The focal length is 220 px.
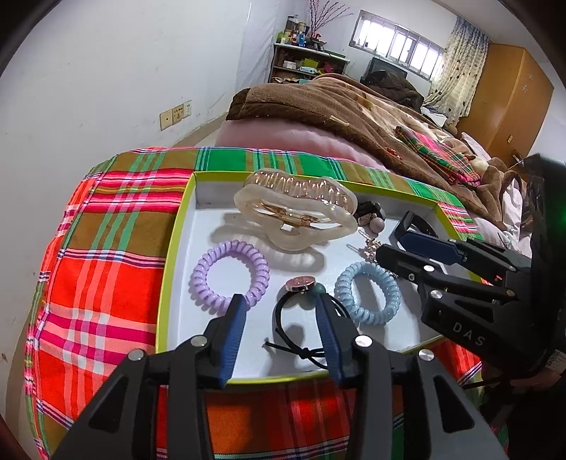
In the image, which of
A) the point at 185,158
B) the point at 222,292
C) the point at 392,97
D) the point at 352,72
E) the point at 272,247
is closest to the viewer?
the point at 222,292

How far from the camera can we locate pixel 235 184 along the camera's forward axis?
177 millimetres

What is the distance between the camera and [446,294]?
8.7 centimetres

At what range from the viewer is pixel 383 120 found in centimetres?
63.4

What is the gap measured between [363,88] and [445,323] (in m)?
1.75

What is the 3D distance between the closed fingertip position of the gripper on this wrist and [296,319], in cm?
1.9

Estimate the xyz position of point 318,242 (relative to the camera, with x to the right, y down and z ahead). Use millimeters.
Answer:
(30, -1, 168)

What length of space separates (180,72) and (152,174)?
982 mm

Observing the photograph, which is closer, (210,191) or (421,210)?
(210,191)

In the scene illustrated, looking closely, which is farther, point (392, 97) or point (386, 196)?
point (392, 97)

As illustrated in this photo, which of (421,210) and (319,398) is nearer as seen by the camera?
(319,398)

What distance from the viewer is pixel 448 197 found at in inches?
12.39

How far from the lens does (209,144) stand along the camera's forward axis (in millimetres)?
1175

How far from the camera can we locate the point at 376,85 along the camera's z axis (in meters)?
1.56

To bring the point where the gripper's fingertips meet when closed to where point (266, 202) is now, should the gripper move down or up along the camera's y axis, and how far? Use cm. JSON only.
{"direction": "up", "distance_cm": 6.3}

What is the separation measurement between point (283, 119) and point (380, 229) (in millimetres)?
287

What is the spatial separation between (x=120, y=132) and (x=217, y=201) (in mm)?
806

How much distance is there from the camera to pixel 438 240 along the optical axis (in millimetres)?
143

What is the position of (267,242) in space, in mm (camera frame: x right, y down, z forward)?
(-9, -1, 170)

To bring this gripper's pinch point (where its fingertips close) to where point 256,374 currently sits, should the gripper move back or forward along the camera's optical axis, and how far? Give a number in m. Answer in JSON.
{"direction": "back", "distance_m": 0.021}

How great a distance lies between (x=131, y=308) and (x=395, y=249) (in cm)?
18.6

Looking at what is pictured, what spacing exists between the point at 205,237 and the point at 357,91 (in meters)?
1.03

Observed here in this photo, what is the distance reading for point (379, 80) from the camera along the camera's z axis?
151.9 cm

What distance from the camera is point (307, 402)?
0.10 metres

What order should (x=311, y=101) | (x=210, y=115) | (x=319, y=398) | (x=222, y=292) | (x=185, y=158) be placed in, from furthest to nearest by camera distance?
(x=210, y=115), (x=311, y=101), (x=185, y=158), (x=222, y=292), (x=319, y=398)

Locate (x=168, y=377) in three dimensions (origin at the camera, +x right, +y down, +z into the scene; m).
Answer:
(-0.041, 0.050, 0.062)

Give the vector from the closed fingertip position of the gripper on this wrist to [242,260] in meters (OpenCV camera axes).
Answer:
(-0.027, -0.022, 0.025)
